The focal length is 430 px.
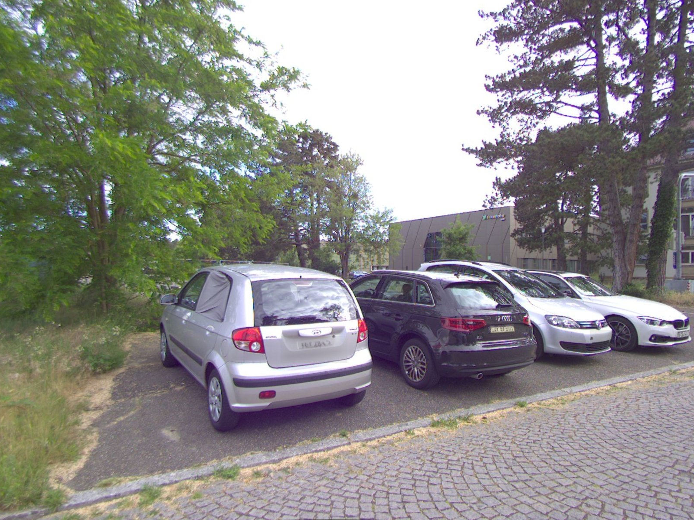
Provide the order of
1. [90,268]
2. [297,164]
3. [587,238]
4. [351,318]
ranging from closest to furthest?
[351,318] → [90,268] → [297,164] → [587,238]

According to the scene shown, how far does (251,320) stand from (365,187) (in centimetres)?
4340

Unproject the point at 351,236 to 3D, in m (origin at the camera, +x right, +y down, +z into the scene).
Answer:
(0.45, -2.46, 46.01)

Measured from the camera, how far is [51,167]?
24.7 ft

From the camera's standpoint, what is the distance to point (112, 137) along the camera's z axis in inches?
213

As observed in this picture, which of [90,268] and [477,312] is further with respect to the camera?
[90,268]

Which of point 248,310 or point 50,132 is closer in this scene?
point 248,310

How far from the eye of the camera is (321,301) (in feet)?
16.8

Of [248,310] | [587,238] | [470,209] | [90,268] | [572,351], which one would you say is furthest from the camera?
[470,209]

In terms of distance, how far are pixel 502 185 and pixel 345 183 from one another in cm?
2823

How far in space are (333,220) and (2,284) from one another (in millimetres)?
42818

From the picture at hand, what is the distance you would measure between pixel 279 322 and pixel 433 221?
69823 millimetres

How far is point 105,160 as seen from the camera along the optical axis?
5808 millimetres

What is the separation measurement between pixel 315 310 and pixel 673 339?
24.8 feet

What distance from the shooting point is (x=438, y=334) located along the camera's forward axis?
5310mm

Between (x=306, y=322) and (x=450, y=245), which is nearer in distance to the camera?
(x=306, y=322)

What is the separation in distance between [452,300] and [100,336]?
4629mm

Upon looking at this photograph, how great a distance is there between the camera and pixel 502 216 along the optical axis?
60.2m

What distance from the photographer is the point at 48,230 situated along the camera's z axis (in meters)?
6.78

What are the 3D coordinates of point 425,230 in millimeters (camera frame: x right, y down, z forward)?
(13433, -4797, 73692)

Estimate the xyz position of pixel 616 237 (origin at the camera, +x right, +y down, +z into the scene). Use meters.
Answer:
(13.01, -1.03, 21.04)

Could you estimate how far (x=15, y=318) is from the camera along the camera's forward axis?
732 centimetres

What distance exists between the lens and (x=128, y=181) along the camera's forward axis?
19.8ft
